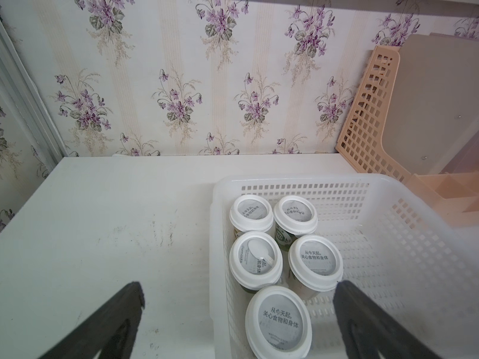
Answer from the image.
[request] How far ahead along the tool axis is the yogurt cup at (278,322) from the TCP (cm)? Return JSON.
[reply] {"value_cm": 6.6}
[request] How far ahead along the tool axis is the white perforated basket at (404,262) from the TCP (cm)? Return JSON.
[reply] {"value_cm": 18.3}
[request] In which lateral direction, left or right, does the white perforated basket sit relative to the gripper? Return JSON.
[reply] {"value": "right"}
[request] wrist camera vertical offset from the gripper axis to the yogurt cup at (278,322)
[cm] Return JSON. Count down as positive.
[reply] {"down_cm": 14.2}
